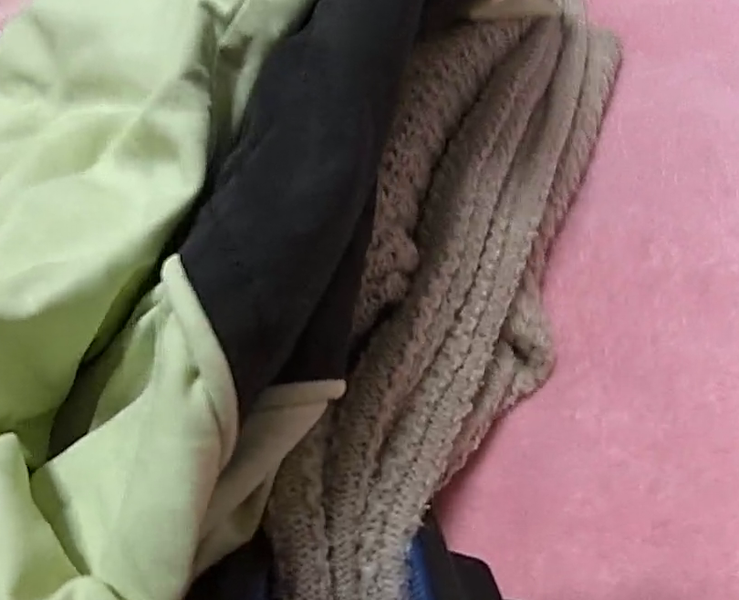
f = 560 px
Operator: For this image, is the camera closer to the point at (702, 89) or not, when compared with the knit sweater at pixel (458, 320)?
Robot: nope
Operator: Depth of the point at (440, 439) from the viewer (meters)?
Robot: 0.113 m
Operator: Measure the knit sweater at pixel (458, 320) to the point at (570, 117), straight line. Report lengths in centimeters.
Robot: 9.4 cm
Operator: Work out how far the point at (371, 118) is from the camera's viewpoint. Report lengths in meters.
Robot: 0.091 m
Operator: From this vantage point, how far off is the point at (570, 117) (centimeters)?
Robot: 17.3 cm
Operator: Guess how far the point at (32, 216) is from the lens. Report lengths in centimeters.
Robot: 9.6 cm
